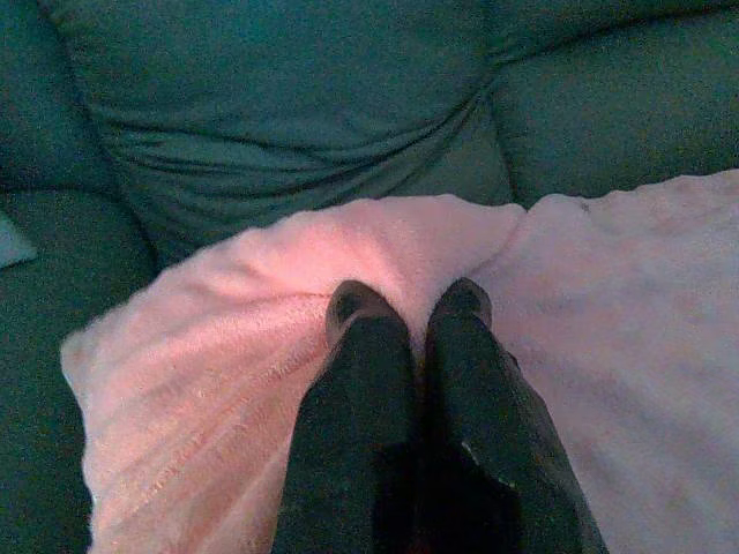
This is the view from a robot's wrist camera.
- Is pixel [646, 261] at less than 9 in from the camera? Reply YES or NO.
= YES.
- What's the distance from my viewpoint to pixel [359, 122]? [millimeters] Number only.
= 534
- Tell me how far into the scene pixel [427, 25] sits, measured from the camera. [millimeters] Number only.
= 531
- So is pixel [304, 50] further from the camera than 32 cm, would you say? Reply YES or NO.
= YES.
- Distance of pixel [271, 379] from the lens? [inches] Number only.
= 4.3
